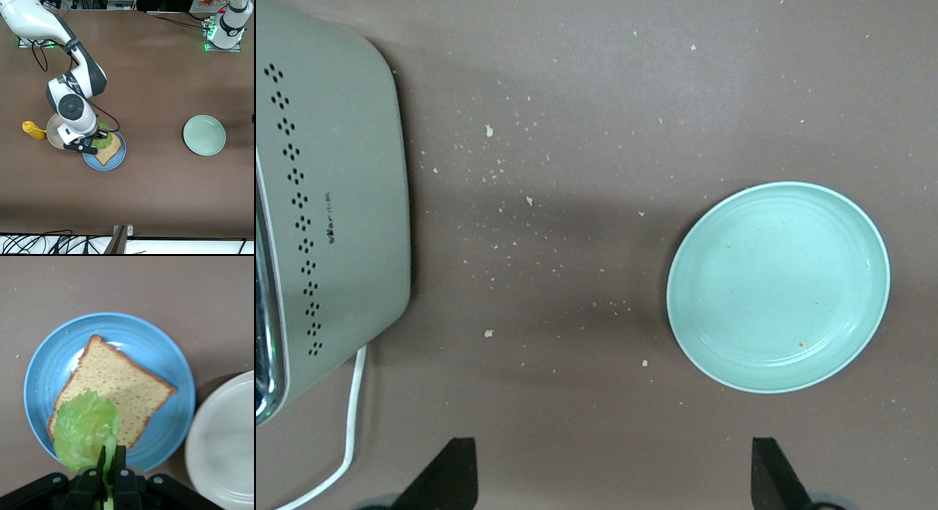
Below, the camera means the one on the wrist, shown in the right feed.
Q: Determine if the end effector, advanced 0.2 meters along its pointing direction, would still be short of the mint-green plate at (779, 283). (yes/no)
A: yes
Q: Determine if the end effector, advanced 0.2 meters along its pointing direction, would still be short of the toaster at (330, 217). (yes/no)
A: no
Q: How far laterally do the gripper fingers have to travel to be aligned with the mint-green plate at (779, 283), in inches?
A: right 5.3 inches
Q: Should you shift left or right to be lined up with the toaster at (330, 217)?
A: left
